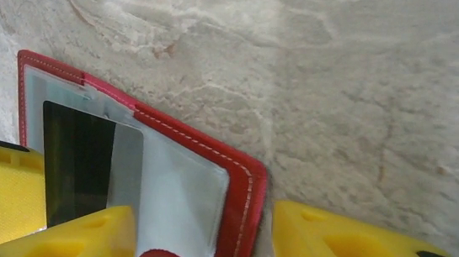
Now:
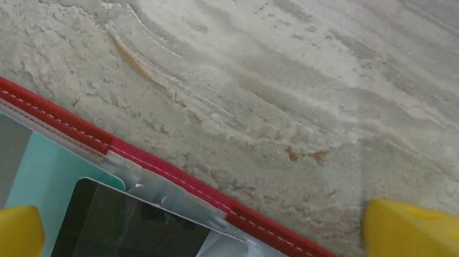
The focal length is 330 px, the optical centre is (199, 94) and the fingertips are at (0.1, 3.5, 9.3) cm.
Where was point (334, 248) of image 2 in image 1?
[193, 126]
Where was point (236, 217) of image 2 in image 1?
[138, 112]
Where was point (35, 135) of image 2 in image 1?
[48, 83]
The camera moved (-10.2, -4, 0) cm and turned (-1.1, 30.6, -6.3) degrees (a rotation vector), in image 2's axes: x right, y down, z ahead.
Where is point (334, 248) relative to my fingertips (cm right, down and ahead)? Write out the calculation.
Same point in image 1: (193, 126)
Lens distortion: small
With the camera's turn undone = (193, 126) rotated by (1.1, -30.6, 6.3) degrees = (-8, 112)
Shift in x = -8 - 334 = -342 px
Pixels from centre = -8 - 199 = -207 px
Depth = (focal length * move right - pixels from centre * move ahead) / shift = (330 * (-10.2) - (-207) * 0) / (-342) = (-3366 - 0) / (-342) = -3366 / (-342) = 9.8 cm
Right of the camera = (x - centre x) * depth / focal length = (334 - 199) * 9.8 / 330 = 4.0 cm
Down from the camera = (y - centre y) * depth / focal length = (248 - 94) * 9.8 / 330 = 4.6 cm
From the fingertips = (right, down, depth) - fingertips = (4.0, 4.6, 9.8) - (0.1, 3.5, 9.3) = (3.9, 1.1, 0.5) cm
Between the fingers? maybe
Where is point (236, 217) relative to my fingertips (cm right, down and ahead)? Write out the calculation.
Same point in image 1: (138, 112)
Lens distortion: small
With the camera's turn undone = (138, 112) rotated by (1.1, -30.6, 6.3) degrees = (-90, 89)
Shift in x = -90 - 236 = -326 px
Pixels from centre = -90 - 199 = -289 px
Depth = (focal length * move right - pixels from centre * move ahead) / shift = (330 * (-10.2) - (-289) * 0) / (-326) = (-3366 - 0) / (-326) = -3366 / (-326) = 10.3 cm
Right of the camera = (x - centre x) * depth / focal length = (236 - 199) * 10.3 / 330 = 1.2 cm
Down from the camera = (y - centre y) * depth / focal length = (217 - 94) * 10.3 / 330 = 3.8 cm
From the fingertips = (right, down, depth) - fingertips = (1.2, 3.8, 10.3) - (0.1, 3.5, 9.3) = (1.1, 0.3, 1.0) cm
Between the fingers? maybe
